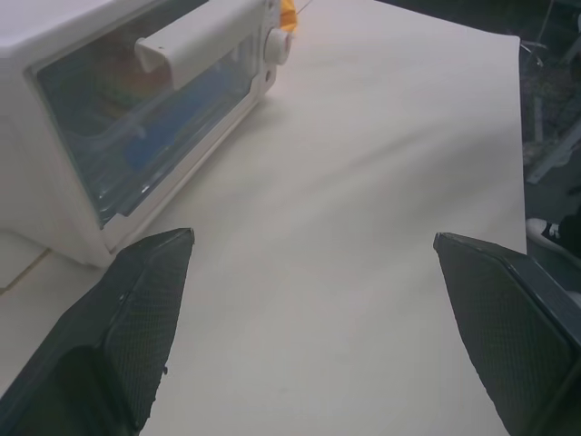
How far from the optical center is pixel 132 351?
0.211 ft

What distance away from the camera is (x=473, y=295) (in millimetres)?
82

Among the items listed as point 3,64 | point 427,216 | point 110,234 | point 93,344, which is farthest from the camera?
point 427,216

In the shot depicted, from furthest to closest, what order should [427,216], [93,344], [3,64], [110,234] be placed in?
[427,216], [110,234], [3,64], [93,344]

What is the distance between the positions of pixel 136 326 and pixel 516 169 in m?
0.43

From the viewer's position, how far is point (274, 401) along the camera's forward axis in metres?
0.23

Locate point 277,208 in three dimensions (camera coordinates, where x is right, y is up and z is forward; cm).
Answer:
(-1.2, 1.0, 32.8)

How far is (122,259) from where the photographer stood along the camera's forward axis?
0.245 ft

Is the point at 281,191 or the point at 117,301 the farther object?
the point at 281,191

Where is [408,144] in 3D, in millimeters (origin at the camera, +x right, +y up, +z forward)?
(132, 83, 399)

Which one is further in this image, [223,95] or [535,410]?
[223,95]

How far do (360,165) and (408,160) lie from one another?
0.05m

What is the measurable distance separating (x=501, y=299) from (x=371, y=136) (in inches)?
13.78

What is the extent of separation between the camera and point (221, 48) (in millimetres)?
238

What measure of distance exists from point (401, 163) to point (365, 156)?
3.9cm

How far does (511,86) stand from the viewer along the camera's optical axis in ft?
1.60

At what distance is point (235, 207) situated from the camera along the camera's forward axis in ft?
1.06

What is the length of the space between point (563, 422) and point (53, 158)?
0.21 meters

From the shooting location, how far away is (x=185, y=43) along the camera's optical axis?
20.3cm

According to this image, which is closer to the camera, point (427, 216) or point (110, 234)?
point (110, 234)

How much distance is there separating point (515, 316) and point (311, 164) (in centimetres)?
30.8

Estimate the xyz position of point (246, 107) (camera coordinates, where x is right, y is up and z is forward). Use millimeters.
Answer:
(-46, 117, 374)

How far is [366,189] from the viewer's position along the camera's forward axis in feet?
1.16
